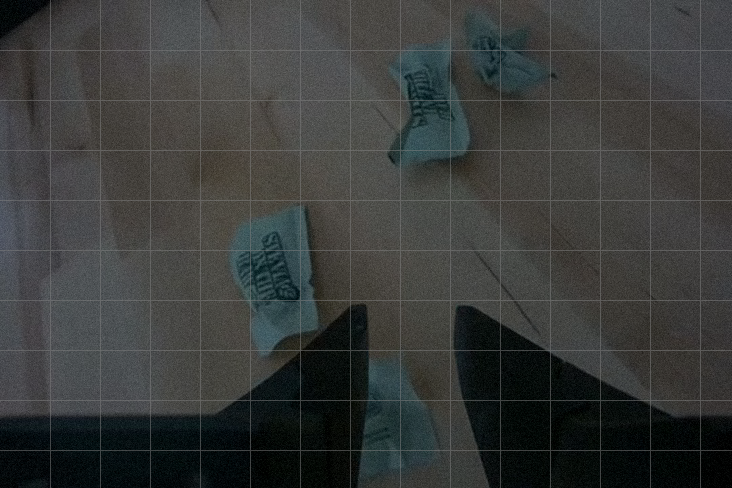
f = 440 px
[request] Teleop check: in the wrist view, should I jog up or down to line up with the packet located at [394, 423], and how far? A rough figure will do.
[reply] 3 cm down
